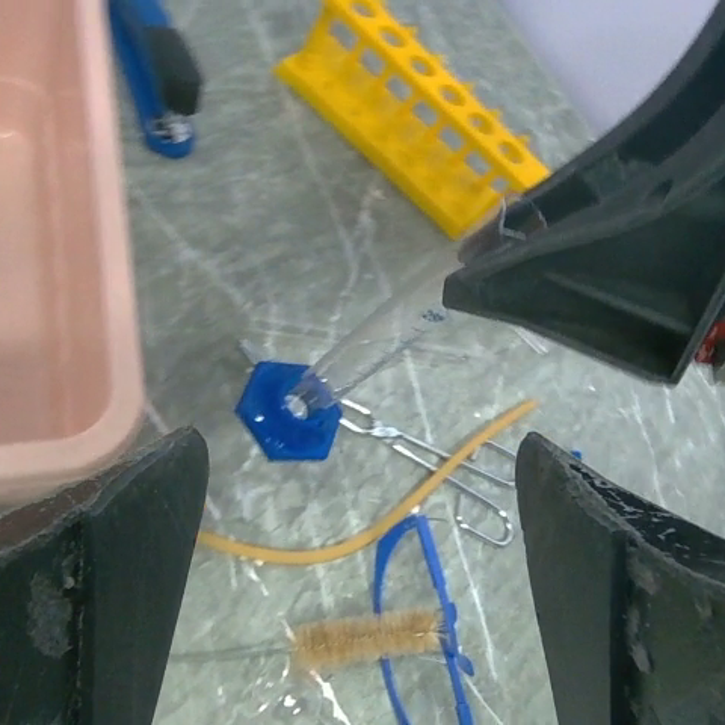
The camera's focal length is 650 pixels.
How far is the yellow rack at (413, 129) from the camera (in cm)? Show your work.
True size ~ 9.8 cm
Edge pixels: (367, 159), (449, 71)
Size in the image = sqrt((449 - 367)**2 + (159 - 71)**2) = 120 px
Depth = focal length * true size / size in the image = 650 * 9.8 / 120 = 53.1 cm
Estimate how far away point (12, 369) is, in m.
0.360
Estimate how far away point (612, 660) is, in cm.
8.6
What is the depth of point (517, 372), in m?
0.543
